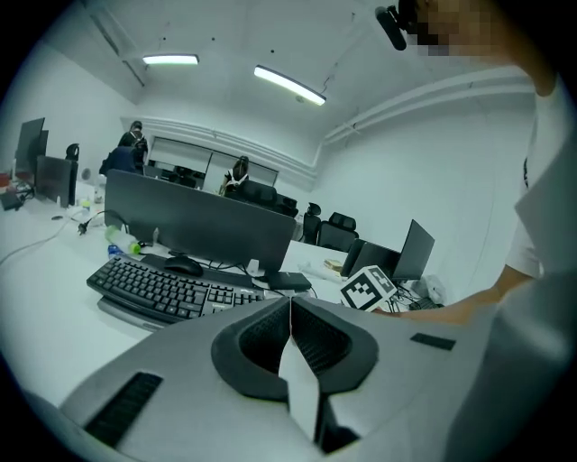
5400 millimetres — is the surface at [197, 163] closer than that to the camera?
Yes.
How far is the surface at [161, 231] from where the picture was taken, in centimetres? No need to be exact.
That's 38 centimetres.
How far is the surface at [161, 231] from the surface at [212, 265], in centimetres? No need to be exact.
~23 centimetres
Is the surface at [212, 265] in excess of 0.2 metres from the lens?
Yes.
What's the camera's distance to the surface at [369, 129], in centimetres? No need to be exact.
Maybe 207 centimetres.
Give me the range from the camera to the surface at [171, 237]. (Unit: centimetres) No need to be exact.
About 40 centimetres.
